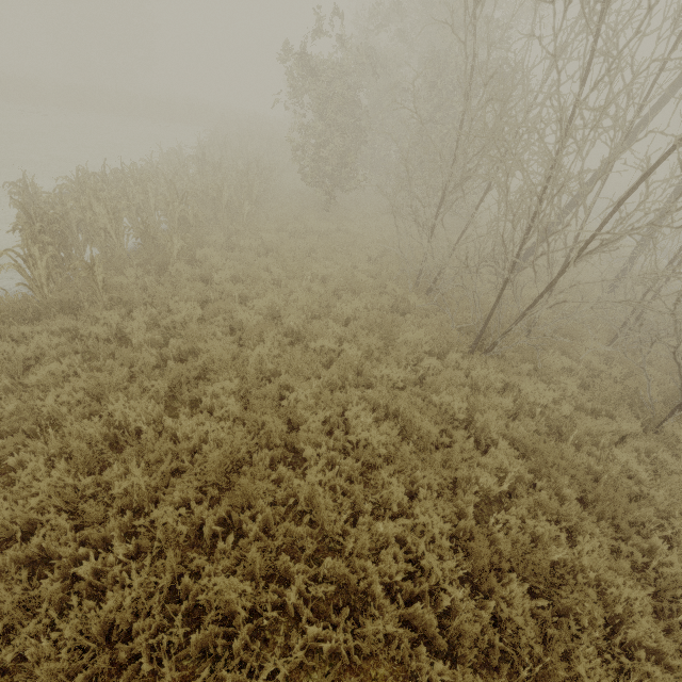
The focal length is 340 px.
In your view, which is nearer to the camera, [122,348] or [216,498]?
[216,498]

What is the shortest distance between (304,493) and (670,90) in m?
13.0

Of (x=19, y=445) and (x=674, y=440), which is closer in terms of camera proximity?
(x=19, y=445)

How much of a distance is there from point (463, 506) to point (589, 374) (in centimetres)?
516

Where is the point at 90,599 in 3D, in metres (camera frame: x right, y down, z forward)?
(-2.72, 2.80, 3.70)

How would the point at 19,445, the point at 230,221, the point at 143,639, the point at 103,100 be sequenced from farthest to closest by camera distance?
the point at 103,100 → the point at 230,221 → the point at 19,445 → the point at 143,639

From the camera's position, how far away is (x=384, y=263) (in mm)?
10594

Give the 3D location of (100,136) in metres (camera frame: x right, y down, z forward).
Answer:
(-16.59, -14.09, 23.55)

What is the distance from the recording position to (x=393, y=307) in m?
9.55

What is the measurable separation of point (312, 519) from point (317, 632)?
4.00ft

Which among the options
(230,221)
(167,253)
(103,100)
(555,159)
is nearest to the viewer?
(555,159)

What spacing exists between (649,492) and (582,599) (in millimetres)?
2706

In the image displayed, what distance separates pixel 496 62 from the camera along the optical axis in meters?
12.0

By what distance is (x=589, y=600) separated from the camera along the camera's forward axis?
12.8 ft

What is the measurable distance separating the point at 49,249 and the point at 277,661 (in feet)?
28.0

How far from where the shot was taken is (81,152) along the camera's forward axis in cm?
1995

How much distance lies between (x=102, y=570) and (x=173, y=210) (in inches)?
374

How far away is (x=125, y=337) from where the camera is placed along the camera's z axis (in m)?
7.12

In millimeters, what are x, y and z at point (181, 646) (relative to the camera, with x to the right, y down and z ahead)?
(-1637, 3137, 3504)

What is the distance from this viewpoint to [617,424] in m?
6.52

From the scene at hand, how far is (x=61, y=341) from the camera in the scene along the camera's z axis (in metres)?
6.36
